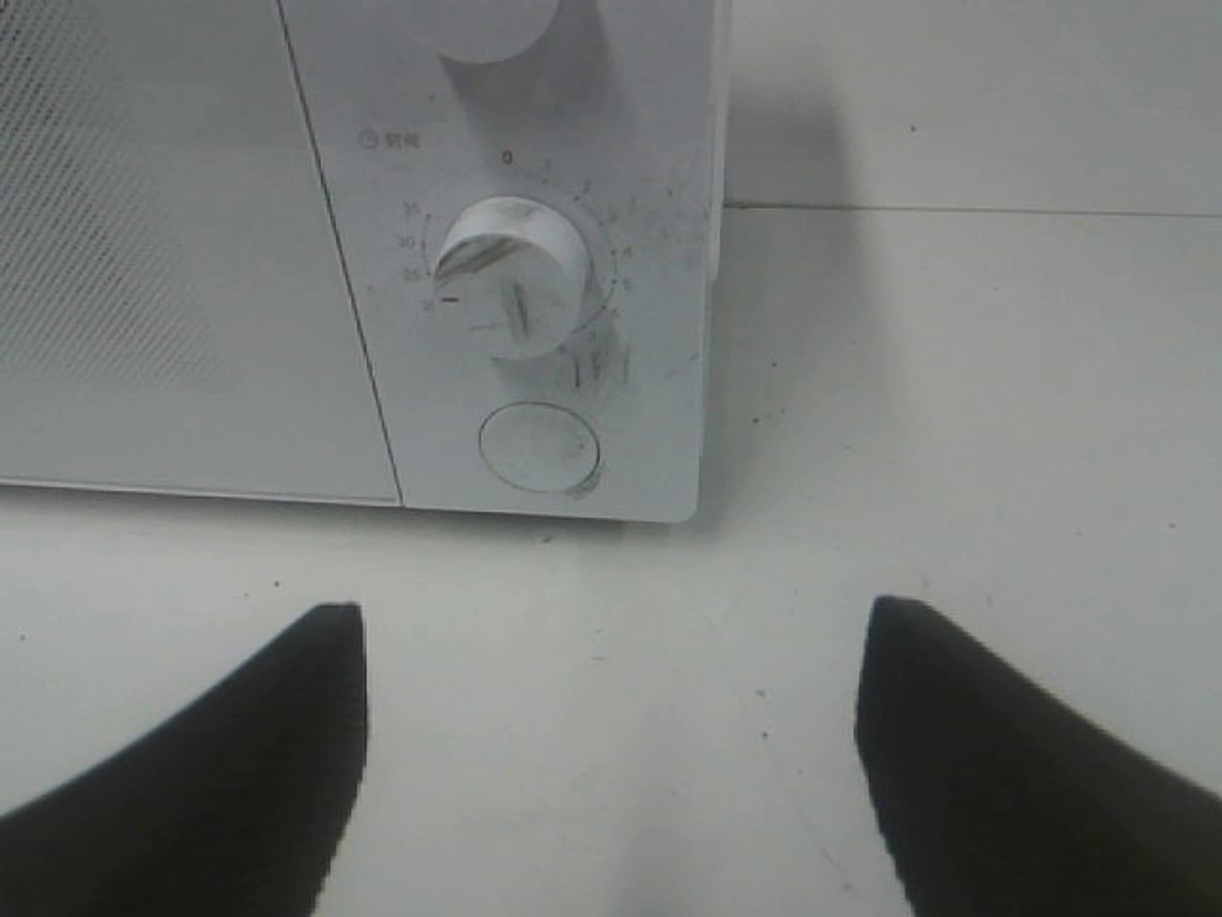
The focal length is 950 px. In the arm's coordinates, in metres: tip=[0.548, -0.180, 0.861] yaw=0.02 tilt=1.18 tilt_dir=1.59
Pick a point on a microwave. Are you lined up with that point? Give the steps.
Microwave: pixel (379, 253)
Where the gripper would land if lowered vertically: below the image
Offset right in the image ≈ -0.056 m
Offset up in the image ≈ 0.141 m
Image right, in the arm's axes = (cos(yaw), sin(yaw)) = (cos(0.02), sin(0.02)) = (1.000, 0.020)
Image up, in the arm's axes = (-sin(yaw), cos(yaw)) = (-0.020, 1.000)
Move = offset right × image right + offset up × image up = -0.056 × (1.000, 0.020) + 0.141 × (-0.020, 1.000) = (-0.059, 0.140) m
Target = tip + move = (0.548, -0.180) + (-0.059, 0.140) = (0.489, -0.040) m
Length of the move = √((-0.059)² + 0.140²) = 0.152 m
Lined up (within 0.02 m)? 0.152 ≥ 0.02, so no
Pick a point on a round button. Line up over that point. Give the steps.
Round button: pixel (537, 447)
Where the gripper would land if lowered vertically: below the image
Offset right in the image ≈ -0.017 m
Offset up in the image ≈ 0.132 m
Image right, in the arm's axes = (cos(yaw), sin(yaw)) = (cos(0.02), sin(0.02)) = (1.000, 0.020)
Image up, in the arm's axes = (-sin(yaw), cos(yaw)) = (-0.020, 1.000)
Move = offset right × image right + offset up × image up = -0.017 × (1.000, 0.020) + 0.132 × (-0.020, 1.000) = (-0.020, 0.132) m
Target = tip + move = (0.548, -0.180) + (-0.020, 0.132) = (0.528, -0.048) m
Length of the move = √((-0.020)² + 0.132²) = 0.134 m
Lined up before the move (within 0.02 m)? 0.134 ≥ 0.02, so no
